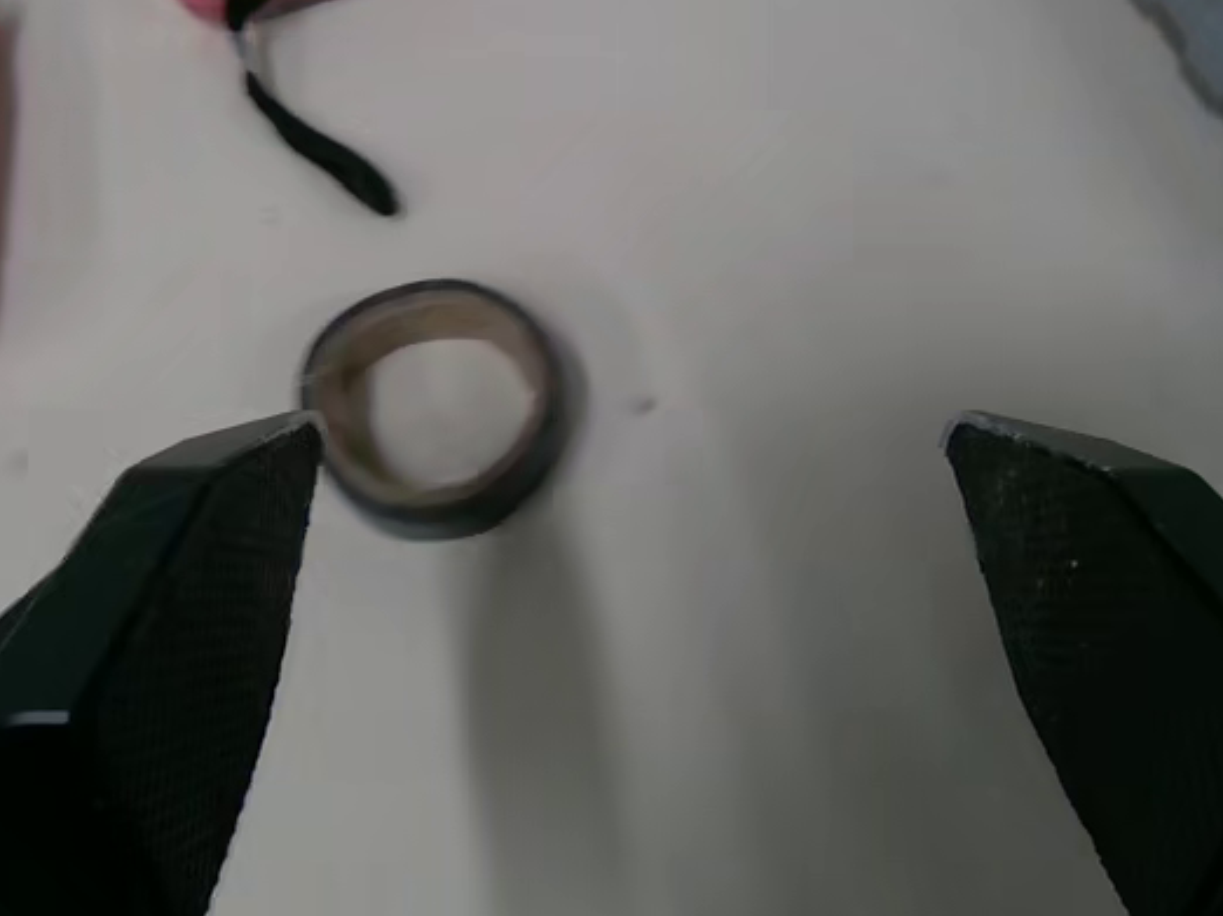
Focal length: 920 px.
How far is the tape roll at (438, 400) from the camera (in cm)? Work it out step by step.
Actual size ≈ 4.4 cm
Endpoints: (396, 289), (488, 530)
Apparent size = √((488 − 396)² + (530 − 289)²) = 258 px
Distance = focal length × actual size / apparent size = 920 × 4.4 / 258 = 15.7 cm
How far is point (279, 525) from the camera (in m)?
0.089
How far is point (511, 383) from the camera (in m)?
0.154
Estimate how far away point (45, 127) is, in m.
0.186
